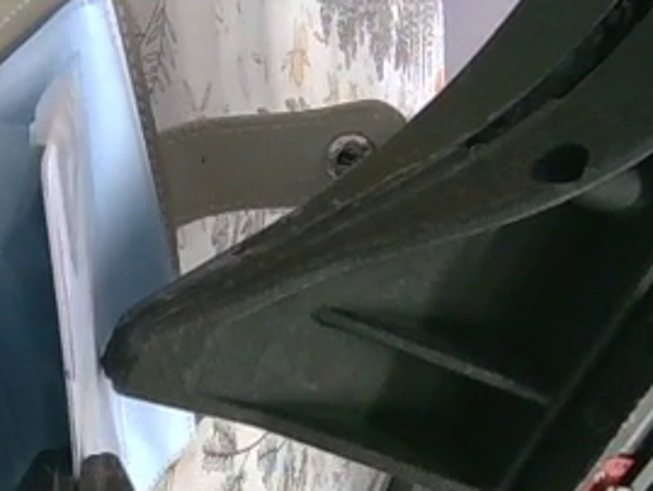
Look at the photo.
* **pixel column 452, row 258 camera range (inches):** 7.3
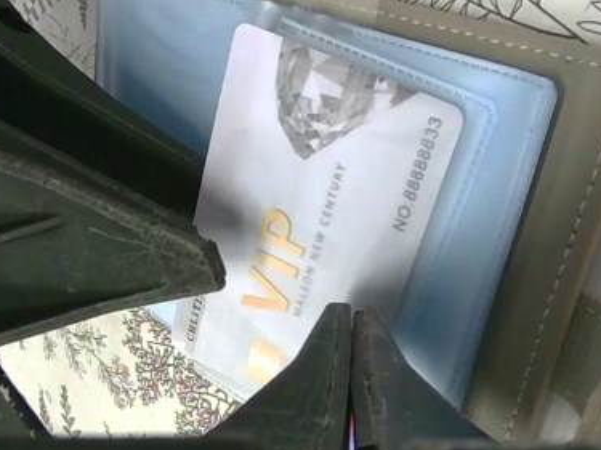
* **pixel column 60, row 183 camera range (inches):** 5.7
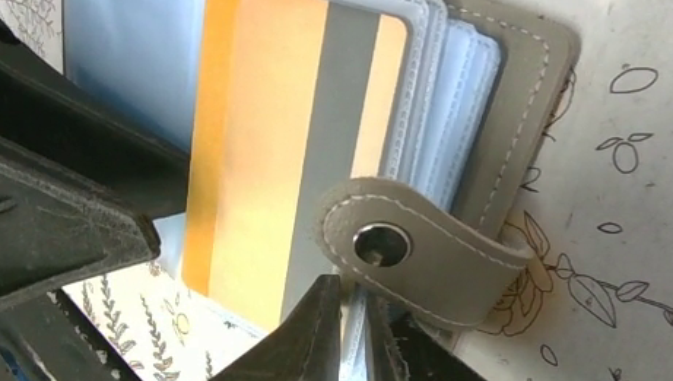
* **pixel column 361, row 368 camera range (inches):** 6.1
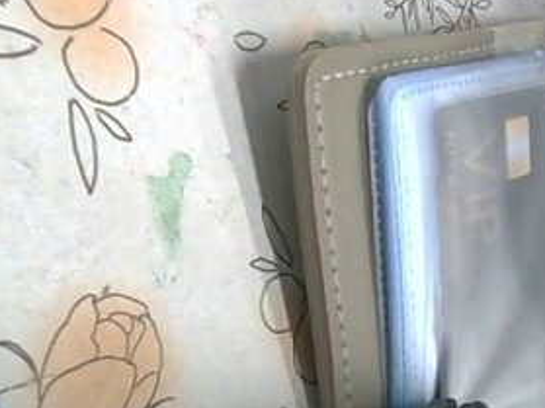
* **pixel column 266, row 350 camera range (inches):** 4.8
